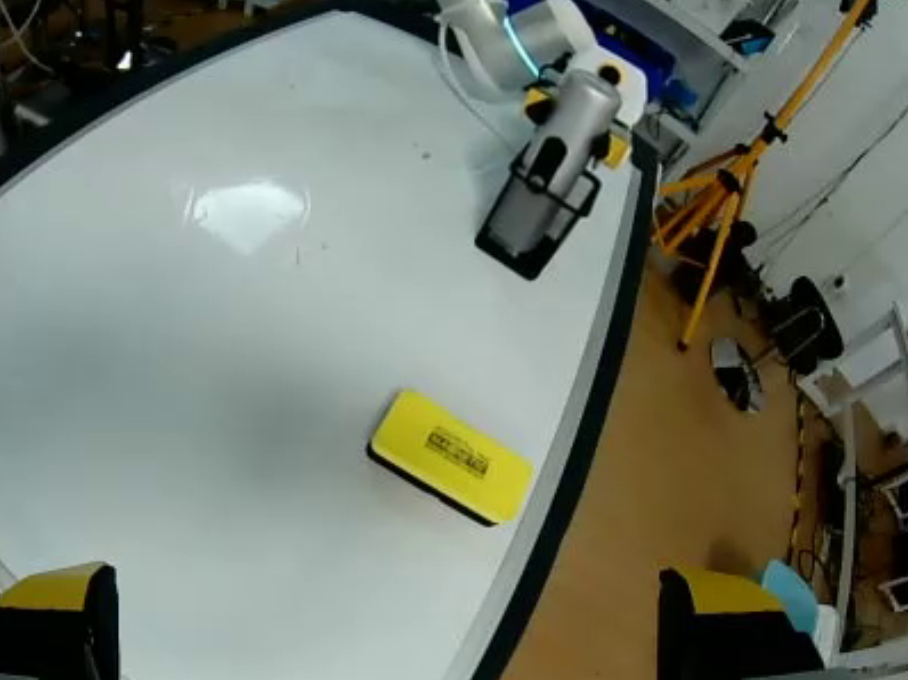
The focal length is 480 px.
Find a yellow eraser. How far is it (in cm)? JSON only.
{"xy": [459, 464], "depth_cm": 31.2}
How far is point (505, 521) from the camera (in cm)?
29.7
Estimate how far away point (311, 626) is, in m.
0.263
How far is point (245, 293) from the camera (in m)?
0.364
